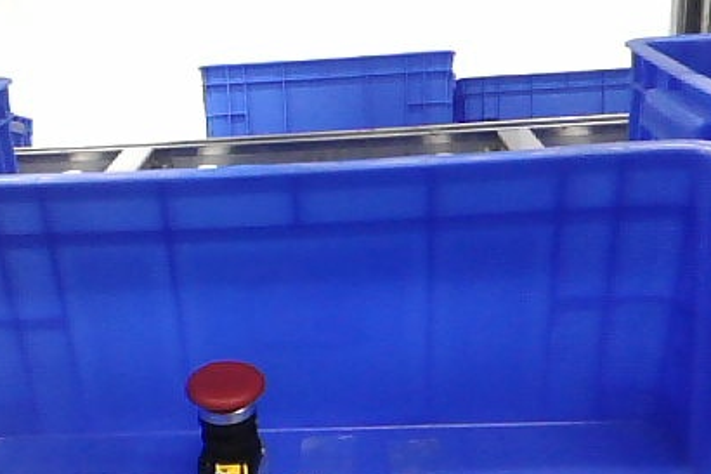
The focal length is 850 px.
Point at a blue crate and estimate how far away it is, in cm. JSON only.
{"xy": [404, 89], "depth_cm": 146.1}
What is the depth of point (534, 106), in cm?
177.6
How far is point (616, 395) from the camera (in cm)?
48.4
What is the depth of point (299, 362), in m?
0.487
